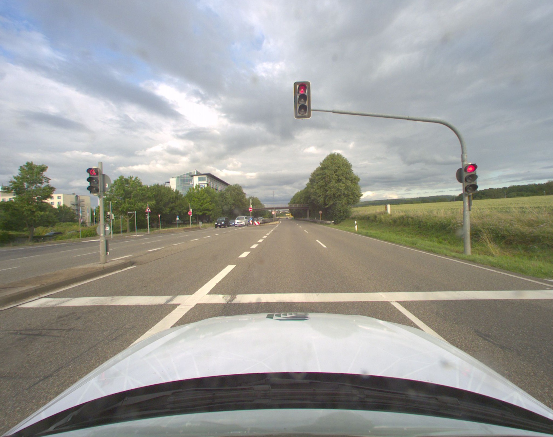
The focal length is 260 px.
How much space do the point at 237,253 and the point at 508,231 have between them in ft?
40.1

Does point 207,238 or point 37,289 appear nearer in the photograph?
point 37,289

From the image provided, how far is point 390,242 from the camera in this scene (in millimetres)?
14418

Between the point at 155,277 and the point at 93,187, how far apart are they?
3.80 m

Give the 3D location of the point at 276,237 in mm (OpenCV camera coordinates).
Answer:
(37, 1372, 19353)

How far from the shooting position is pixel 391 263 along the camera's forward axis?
796cm

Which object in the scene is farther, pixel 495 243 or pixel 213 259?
pixel 495 243

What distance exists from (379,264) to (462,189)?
5.22 meters

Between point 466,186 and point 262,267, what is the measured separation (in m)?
8.35

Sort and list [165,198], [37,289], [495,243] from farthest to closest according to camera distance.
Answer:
[165,198] → [495,243] → [37,289]

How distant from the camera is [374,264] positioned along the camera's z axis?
25.8ft

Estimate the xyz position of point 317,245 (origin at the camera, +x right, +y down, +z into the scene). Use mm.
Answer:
(2147, 1380, 13175)

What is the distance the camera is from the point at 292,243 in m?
14.6

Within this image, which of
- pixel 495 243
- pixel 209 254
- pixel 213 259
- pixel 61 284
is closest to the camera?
pixel 61 284

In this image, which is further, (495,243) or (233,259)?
(495,243)

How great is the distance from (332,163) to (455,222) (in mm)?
34111

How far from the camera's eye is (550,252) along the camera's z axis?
9.19m

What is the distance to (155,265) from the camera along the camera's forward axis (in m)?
8.87

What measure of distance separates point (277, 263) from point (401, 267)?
3692 mm

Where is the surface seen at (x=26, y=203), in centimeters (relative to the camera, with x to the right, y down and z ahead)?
(-3971, -238, 4255)

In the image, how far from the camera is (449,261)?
8076 millimetres

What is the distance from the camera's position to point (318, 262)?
8664 millimetres

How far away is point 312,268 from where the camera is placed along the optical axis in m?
7.52
